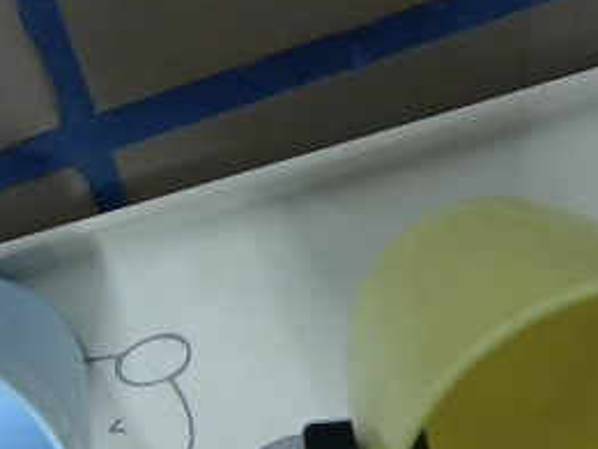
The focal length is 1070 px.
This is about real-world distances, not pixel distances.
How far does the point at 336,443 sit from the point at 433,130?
0.128 metres

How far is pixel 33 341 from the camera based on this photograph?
23.1cm

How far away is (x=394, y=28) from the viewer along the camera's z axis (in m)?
0.265

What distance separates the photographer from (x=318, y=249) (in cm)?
27.2

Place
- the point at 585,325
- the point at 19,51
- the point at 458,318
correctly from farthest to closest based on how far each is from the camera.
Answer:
the point at 19,51
the point at 585,325
the point at 458,318

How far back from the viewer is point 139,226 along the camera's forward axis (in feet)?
0.872

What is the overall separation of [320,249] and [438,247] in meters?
0.063

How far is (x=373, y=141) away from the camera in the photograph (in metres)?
0.267

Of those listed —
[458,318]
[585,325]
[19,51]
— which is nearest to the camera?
[458,318]

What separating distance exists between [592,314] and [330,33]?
92mm

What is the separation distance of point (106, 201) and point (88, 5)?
0.049 m

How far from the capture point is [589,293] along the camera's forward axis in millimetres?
146

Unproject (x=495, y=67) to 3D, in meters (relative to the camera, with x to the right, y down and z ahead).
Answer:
(0.050, -0.040, 0.269)

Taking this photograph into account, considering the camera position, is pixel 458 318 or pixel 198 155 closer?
pixel 458 318

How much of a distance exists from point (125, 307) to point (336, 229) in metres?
0.056

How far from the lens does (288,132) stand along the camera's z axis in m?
0.268

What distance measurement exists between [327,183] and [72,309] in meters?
0.071

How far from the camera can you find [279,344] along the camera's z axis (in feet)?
0.904

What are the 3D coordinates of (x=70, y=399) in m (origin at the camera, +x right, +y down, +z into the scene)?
(-0.048, 0.036, 0.229)

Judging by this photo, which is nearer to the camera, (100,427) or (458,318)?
(458,318)

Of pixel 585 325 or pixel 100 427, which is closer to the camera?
pixel 585 325

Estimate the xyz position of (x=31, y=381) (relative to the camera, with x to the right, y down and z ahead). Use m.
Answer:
(-0.050, 0.029, 0.203)

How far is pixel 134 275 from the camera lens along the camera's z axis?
26.8cm
